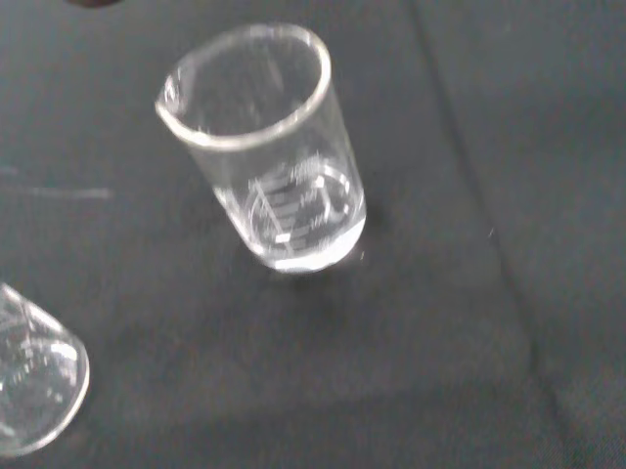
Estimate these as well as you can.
In camera coordinates, point (575,390) has a depth of 23.1 cm.
From where the picture was taken, point (259,64) is about 26.4 cm away.
Between point (90,22) and point (348,151), the greater distance from the camera belongs to point (90,22).
Point (91,142) sits 38.8 cm from the camera.
In camera coordinates, point (568,425) has a depth of 22.4 cm.
Relative to the camera, point (56,74) sits at a depth of 44.3 cm.
The segment joining point (568,425) and point (56,74) has a length of 40.6 cm.
